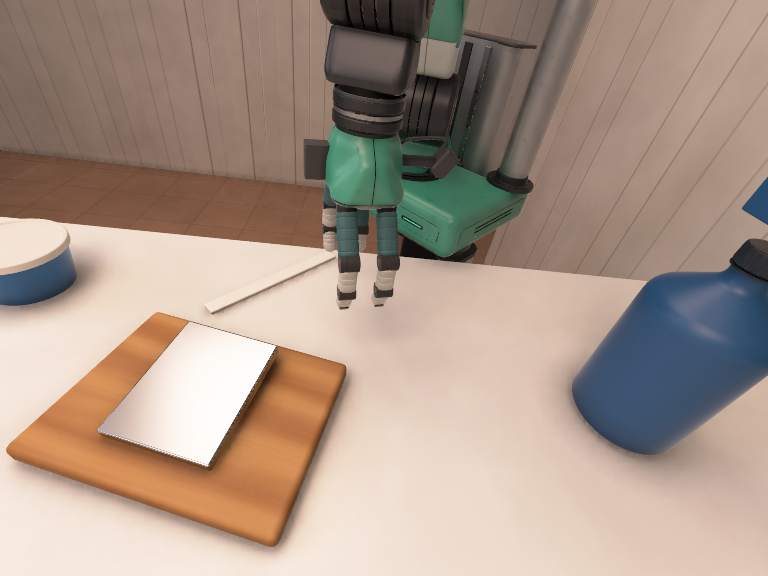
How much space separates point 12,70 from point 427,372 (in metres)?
3.303

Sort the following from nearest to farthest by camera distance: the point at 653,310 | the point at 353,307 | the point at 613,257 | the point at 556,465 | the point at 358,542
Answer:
the point at 358,542
the point at 653,310
the point at 556,465
the point at 353,307
the point at 613,257

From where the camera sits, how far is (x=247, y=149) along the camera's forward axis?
2.567 m

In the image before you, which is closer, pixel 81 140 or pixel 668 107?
pixel 668 107

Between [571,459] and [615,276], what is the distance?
855 millimetres

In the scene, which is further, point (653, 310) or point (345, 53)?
point (653, 310)

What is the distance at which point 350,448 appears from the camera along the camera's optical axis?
13.28 inches

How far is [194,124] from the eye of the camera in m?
2.454

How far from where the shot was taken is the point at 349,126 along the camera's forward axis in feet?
0.933

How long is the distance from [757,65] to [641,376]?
0.815m

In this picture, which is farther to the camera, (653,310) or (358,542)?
(653,310)

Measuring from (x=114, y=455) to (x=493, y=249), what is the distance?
1873 millimetres

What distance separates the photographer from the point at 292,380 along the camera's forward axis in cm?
36.2

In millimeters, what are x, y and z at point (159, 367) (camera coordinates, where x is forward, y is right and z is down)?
(335, -209, 74)

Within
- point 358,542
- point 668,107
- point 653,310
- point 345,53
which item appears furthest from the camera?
point 668,107

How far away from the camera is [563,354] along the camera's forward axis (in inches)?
18.49

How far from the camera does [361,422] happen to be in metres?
0.359

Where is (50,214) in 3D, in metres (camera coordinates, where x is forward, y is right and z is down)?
(2.043, -1.888, -0.416)

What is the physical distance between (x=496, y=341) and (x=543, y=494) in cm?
18.6

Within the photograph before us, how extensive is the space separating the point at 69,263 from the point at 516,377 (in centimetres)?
55.6

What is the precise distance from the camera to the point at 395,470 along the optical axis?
0.327 metres

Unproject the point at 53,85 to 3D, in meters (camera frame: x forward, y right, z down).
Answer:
(2.290, -2.097, -1.285)

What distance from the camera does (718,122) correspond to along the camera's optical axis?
0.777 m
